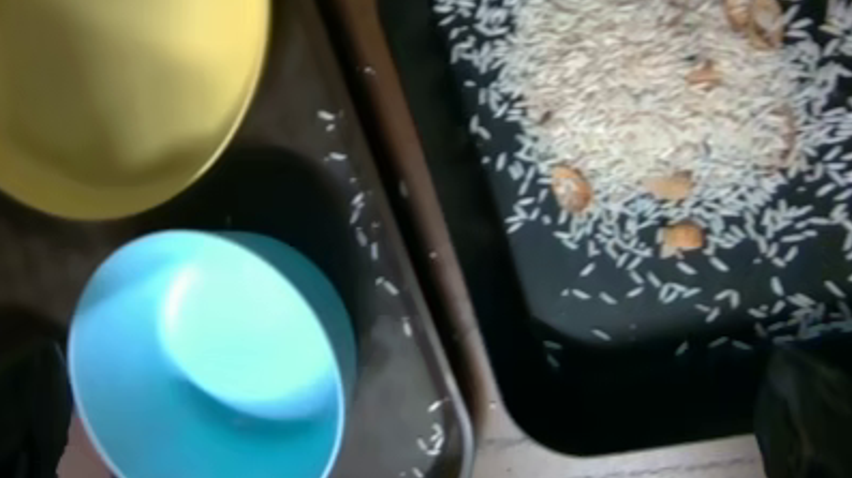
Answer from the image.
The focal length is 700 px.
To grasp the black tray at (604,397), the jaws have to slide right.
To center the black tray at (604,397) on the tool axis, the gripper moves 74 mm right and 122 mm down.
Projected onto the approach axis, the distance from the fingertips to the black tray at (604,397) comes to 127 mm.
